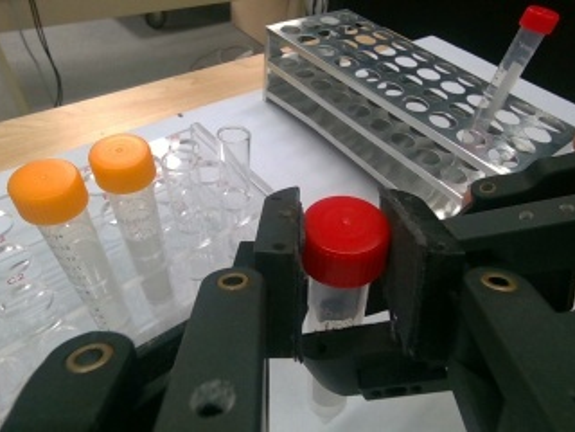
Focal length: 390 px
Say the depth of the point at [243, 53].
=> 201.2 centimetres
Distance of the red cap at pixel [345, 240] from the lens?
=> 9.6 centimetres
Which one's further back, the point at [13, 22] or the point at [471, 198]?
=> the point at [13, 22]
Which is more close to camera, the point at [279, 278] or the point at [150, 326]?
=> the point at [279, 278]
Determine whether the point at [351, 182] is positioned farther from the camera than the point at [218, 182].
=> yes
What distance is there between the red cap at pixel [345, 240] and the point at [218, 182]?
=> 12.1 centimetres
